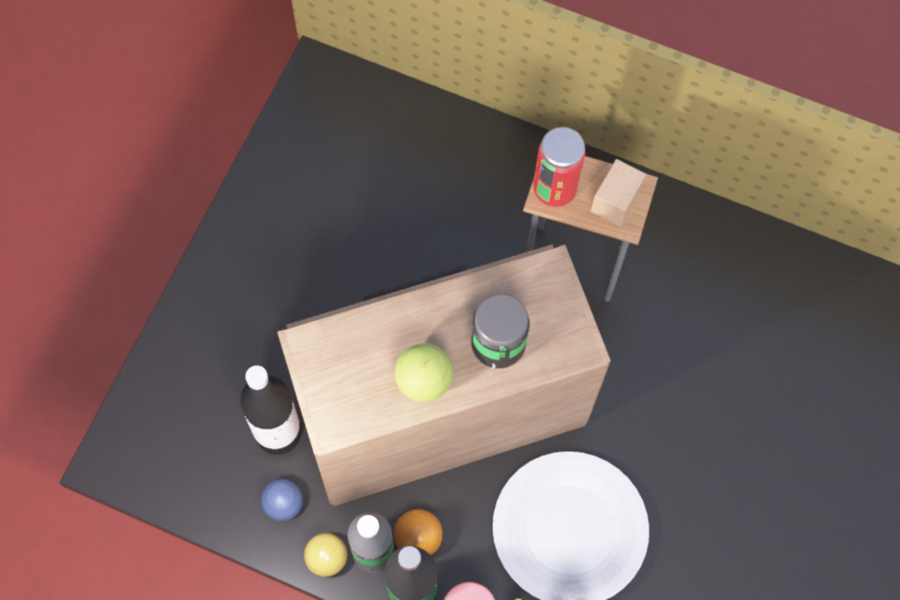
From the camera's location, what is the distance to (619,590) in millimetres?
2169

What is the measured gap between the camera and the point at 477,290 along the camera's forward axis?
2022 millimetres

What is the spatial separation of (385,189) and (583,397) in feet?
1.856

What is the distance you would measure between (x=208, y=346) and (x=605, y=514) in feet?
2.335

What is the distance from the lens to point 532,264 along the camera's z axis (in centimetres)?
203.7

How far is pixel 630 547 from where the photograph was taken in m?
2.200

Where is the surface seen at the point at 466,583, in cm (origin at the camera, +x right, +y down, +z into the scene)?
(2.4, 41.7, 204.4)

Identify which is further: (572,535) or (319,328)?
(572,535)

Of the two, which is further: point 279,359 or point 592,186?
point 279,359

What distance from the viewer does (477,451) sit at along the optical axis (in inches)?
86.88

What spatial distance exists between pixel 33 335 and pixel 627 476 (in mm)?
1440

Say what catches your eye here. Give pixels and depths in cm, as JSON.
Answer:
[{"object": "bottle", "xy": [370, 541], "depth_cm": 204.1}, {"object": "plate", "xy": [570, 528], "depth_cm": 221.9}]

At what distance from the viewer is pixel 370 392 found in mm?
1965

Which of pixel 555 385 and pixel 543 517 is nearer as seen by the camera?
pixel 555 385

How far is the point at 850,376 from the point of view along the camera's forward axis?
232.0cm

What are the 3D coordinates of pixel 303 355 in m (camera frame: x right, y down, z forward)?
(-0.209, 0.080, 1.983)

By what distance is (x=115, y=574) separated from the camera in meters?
2.845

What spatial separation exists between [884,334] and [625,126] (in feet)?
1.840
